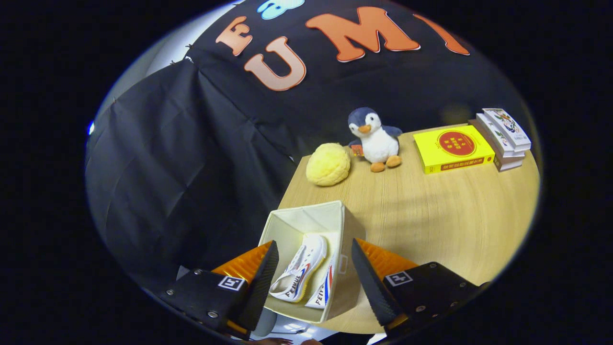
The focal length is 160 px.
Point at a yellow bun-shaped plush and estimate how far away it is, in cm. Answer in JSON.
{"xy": [328, 164], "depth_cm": 54.1}
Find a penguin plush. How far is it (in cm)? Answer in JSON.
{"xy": [374, 139], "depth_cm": 47.4}
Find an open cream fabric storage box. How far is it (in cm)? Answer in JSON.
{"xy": [330, 218], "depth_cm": 35.9}
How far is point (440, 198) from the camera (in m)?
0.316
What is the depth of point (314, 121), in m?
0.879
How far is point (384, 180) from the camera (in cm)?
47.2
